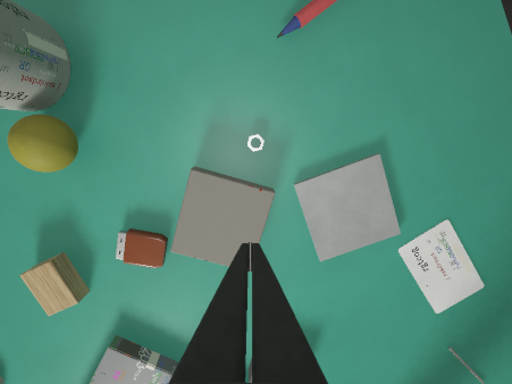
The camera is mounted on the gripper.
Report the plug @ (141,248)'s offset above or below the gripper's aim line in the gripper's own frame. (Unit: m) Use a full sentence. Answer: On the wrist cam picture, the plug @ (141,248) is away from where the fingers aim, vertically, by 0.035 meters down.
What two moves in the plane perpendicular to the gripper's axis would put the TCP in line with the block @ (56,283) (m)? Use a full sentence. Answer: The in-plane displacement between the gripper axis and the block @ (56,283) amounts to 0.169 meters to the left and 0.062 meters down.
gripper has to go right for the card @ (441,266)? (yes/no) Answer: yes
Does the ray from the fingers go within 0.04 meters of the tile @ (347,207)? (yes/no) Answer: no
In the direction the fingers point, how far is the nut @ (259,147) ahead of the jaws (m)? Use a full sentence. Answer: Counting only the direction the gripper points, the nut @ (259,147) is ahead of the jaw tips by 0.082 meters.
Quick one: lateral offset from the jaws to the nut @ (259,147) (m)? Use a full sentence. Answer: The horizontal offset in the image from the tool tip to the nut @ (259,147) is 0.007 meters to the right.
